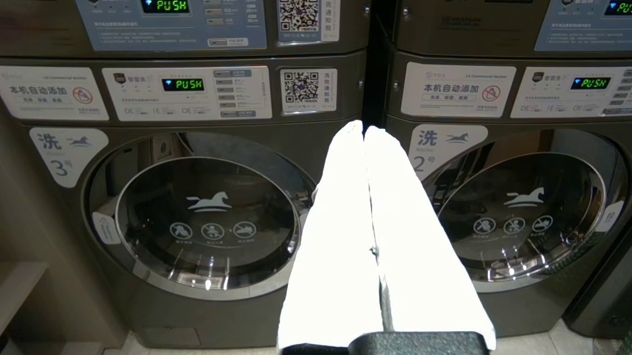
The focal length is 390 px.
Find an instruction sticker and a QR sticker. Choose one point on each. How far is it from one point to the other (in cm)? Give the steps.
Instruction sticker: pixel (47, 93), depth ~ 69.1 cm
QR sticker: pixel (299, 2), depth ~ 61.1 cm
Gap in the image plane ~ 46.8 cm
Depth gap = 69.1 - 61.1 = 8.0 cm
Straight-line distance = sqrt(gap in the image plane**2 + depth gap**2) = sqrt(46.8**2 + 8.0**2) = 47.5 cm
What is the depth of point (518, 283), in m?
1.094
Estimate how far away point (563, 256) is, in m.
1.050
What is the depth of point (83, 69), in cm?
66.0
